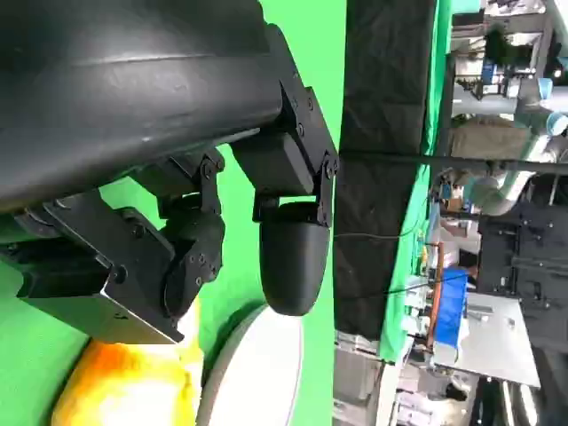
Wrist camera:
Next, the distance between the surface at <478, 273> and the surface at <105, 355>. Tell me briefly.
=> Looks like 100.9 inches.
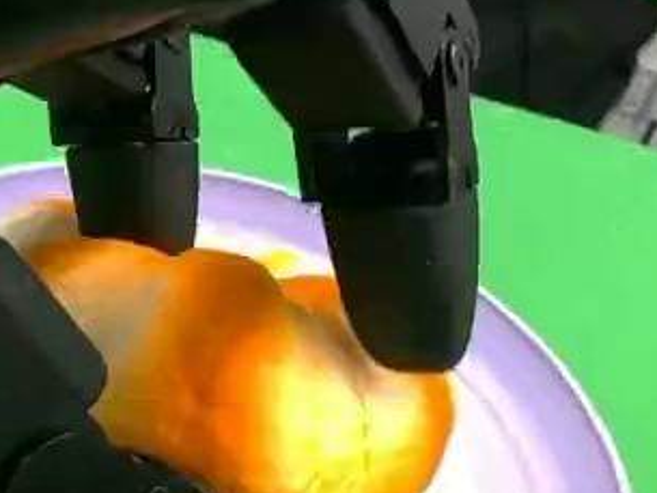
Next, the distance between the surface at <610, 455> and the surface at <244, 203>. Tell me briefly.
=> Looks like 5.3 inches.
